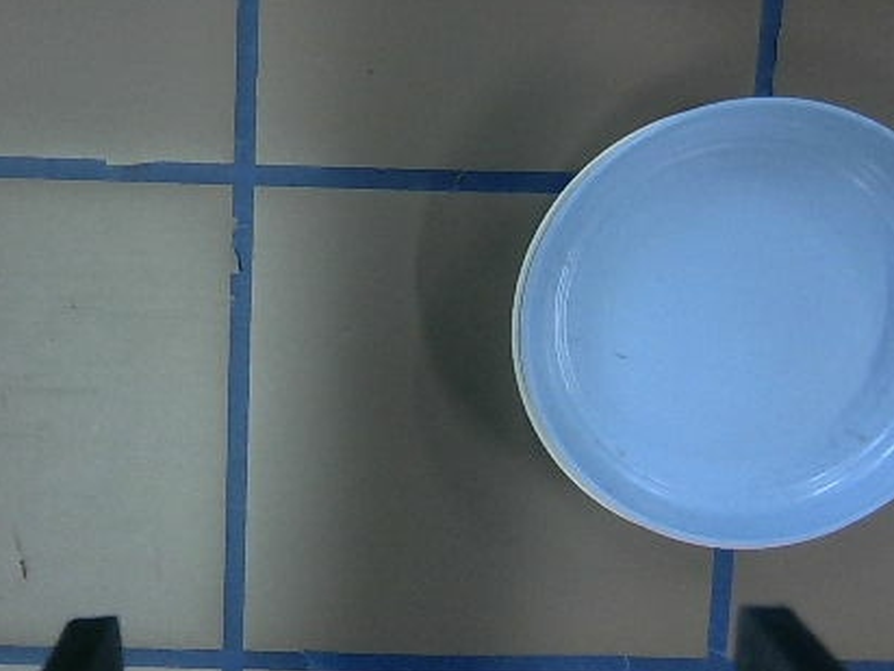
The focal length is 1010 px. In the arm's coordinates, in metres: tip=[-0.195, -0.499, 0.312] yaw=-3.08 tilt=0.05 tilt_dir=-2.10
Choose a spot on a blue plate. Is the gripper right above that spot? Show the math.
Blue plate: pixel (751, 313)
Going straight down, the gripper lands at: (358, 342)
Error right in the picture ≈ 0.187 m
Error up in the picture ≈ 0.011 m
Picture right, in the arm's axes = (cos(yaw), sin(yaw)) = (cos(-3.08), sin(-3.08)) = (-0.998, -0.062)
Picture up, in the arm's axes = (-sin(yaw), cos(yaw)) = (0.062, -0.998)
Move = error right * picture right + error up * picture up = 0.187 * (-0.998, -0.062) + 0.011 * (0.062, -0.998) = (-0.186, -0.023) m
Target = tip + move = (-0.195, -0.499) + (-0.186, -0.023) = (-0.381, -0.522) m
Distance to move = sqrt((-0.186)^2 + (-0.023)^2) = 0.187 m
Lined up (within 0.02 m)? 0.187 >= 0.02, so no
